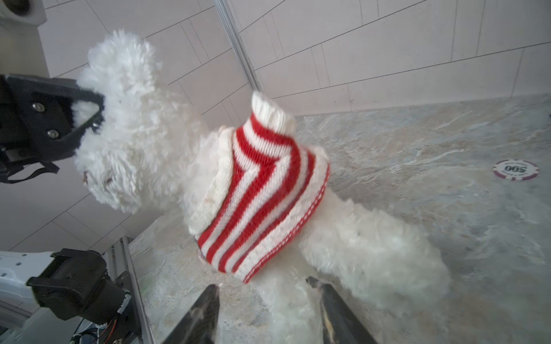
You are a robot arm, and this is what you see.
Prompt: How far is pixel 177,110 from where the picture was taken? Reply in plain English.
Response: Depth: 16.2 cm.

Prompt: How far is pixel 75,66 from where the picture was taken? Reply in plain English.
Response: Depth: 52.8 cm.

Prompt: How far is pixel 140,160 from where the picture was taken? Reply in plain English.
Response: Depth: 15.2 cm.

